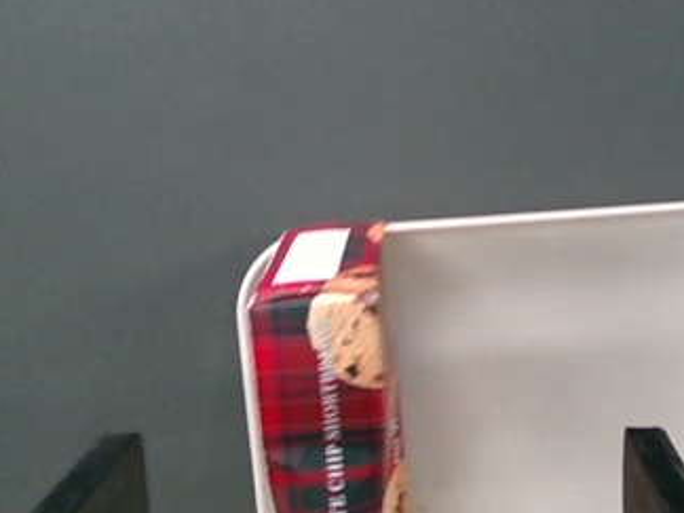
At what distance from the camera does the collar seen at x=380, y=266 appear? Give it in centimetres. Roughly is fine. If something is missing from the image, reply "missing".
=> missing
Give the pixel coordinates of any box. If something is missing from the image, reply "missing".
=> x=332, y=480
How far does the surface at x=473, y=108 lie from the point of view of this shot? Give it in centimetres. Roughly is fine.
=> The surface at x=473, y=108 sits about 31 centimetres away.
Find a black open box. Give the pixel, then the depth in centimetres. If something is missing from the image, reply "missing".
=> missing
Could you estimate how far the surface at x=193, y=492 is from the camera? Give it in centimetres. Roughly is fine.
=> 35 centimetres or so.
